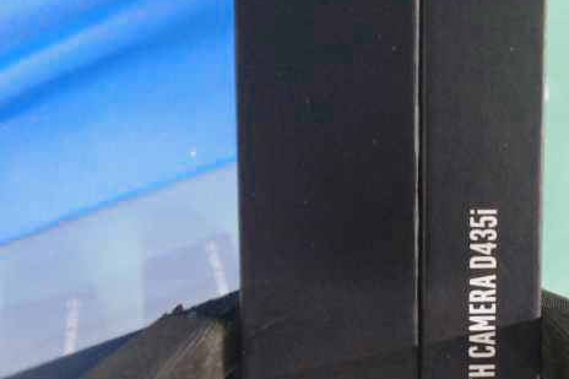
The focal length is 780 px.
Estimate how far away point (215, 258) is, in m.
0.453
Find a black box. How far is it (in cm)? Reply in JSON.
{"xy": [481, 31], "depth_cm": 12.1}
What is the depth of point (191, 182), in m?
0.424
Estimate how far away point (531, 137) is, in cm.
12.5
